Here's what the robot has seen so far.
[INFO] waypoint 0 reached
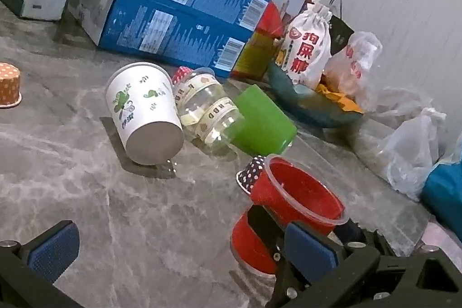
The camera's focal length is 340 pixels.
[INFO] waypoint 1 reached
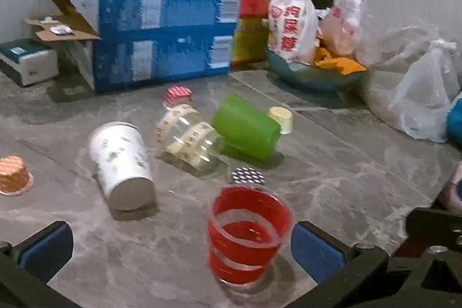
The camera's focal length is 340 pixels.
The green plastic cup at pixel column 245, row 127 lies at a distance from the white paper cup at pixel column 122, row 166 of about 177 millimetres.
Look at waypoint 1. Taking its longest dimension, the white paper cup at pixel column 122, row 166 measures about 112 millimetres.
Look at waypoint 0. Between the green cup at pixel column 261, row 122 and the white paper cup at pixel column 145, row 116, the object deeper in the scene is the green cup.
